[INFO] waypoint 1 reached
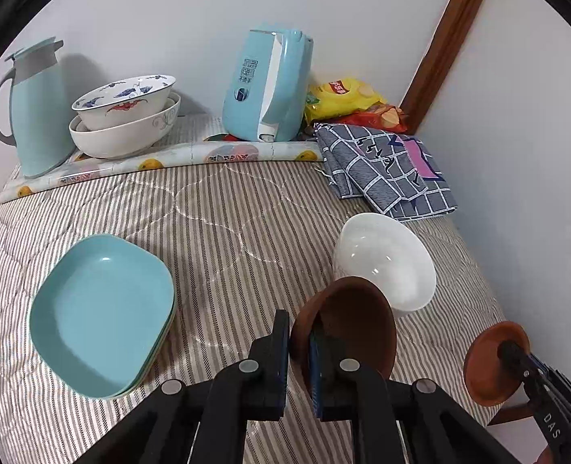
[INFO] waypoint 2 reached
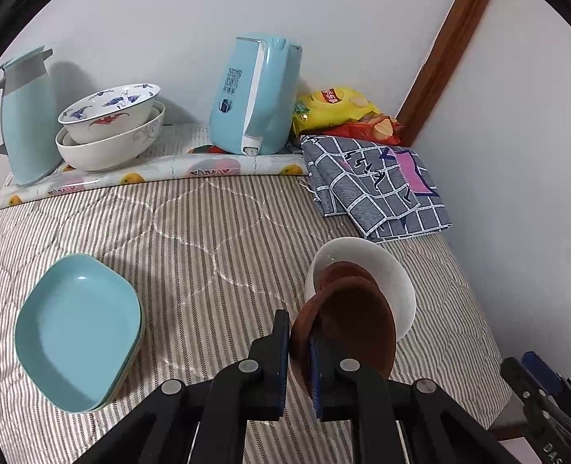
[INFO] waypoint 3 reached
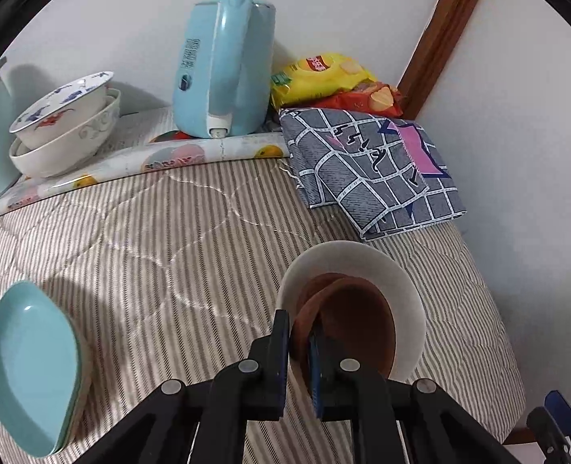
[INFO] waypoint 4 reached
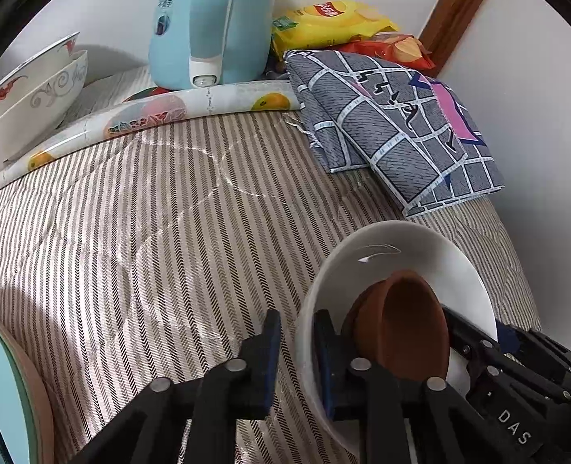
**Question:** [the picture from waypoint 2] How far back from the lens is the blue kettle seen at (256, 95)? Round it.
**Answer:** about 28 centimeters

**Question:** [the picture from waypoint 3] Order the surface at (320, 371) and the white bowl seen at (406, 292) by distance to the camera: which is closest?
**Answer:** the surface at (320, 371)

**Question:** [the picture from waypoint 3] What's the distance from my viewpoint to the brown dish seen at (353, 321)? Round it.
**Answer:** about 13 centimeters

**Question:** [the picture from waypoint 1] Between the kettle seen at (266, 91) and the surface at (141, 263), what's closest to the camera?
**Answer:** the surface at (141, 263)

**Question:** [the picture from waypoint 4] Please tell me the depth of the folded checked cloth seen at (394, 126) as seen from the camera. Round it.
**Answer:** about 16 centimeters

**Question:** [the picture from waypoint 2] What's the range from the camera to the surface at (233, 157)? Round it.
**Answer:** about 36 centimeters

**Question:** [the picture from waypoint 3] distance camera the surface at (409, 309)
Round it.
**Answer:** about 18 centimeters

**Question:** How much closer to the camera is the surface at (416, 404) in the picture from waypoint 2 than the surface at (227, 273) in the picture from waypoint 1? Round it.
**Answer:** 20 centimeters

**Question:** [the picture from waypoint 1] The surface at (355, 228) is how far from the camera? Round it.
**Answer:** about 27 centimeters

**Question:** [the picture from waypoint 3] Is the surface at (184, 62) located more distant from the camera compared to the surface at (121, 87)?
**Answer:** no

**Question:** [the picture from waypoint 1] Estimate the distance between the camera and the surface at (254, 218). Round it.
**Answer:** about 31 centimeters

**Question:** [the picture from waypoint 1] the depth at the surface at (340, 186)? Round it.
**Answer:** about 37 centimeters

